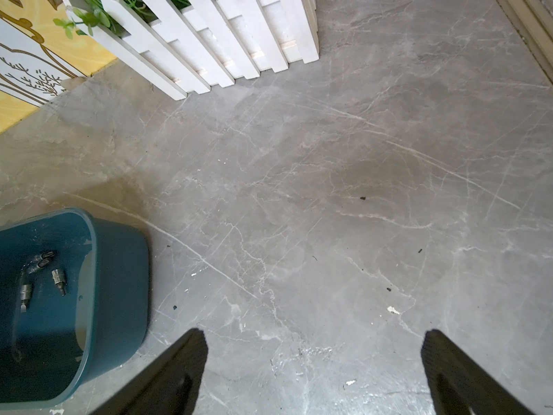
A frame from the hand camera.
Query: If the white fence planter switched sides relative to the gripper, would it end up on the camera's left?
a) no
b) yes
Result: a
Query: Taking min over x of the image's centre point and the dark teal storage box @ (41, 350), which would be picked, the object or the centre?
a) the object
b) the centre
Result: a
